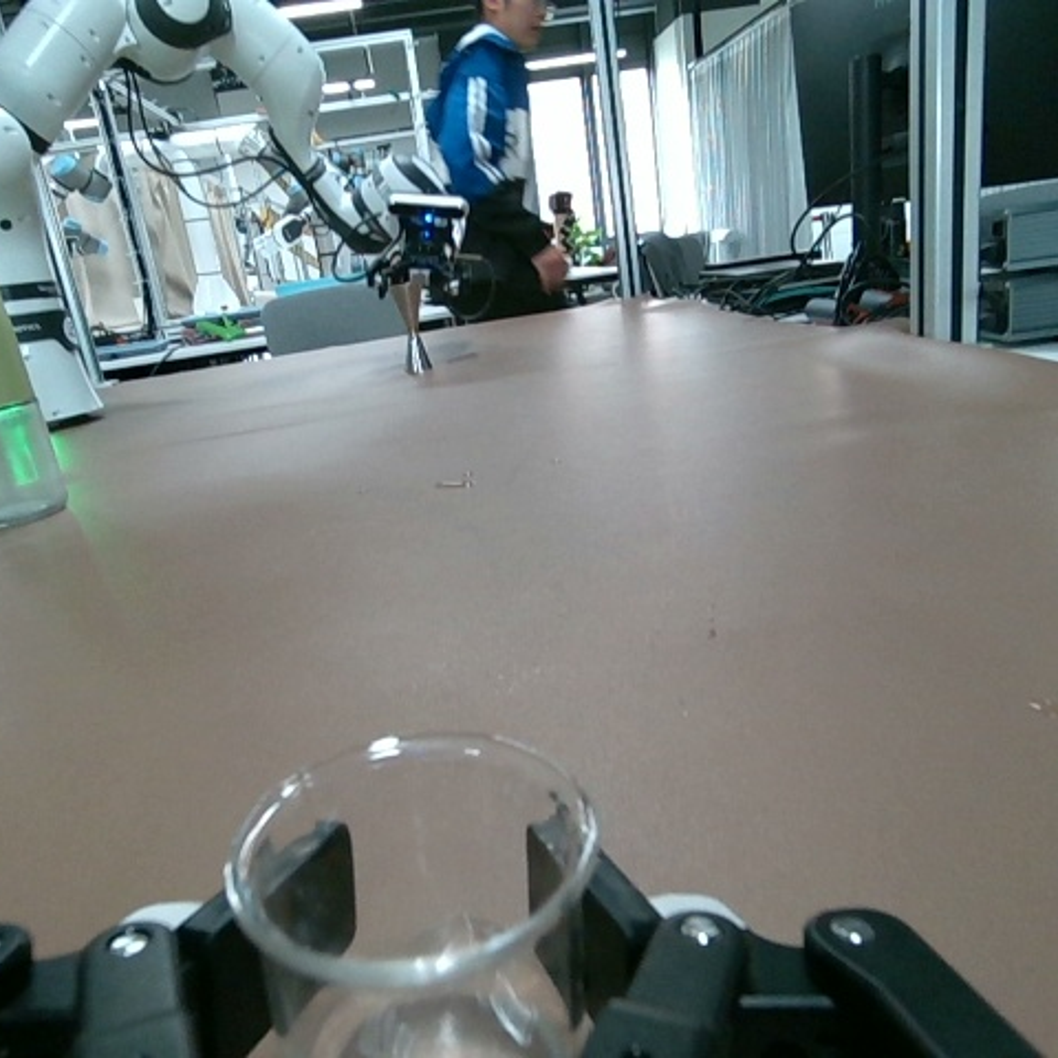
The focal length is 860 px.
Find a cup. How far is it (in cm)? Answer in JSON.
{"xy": [411, 876], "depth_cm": 15.2}
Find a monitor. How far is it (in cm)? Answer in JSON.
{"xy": [1041, 42], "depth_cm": 98.8}
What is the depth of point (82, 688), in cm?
33.7
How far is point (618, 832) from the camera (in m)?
0.210
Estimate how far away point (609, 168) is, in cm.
176.1
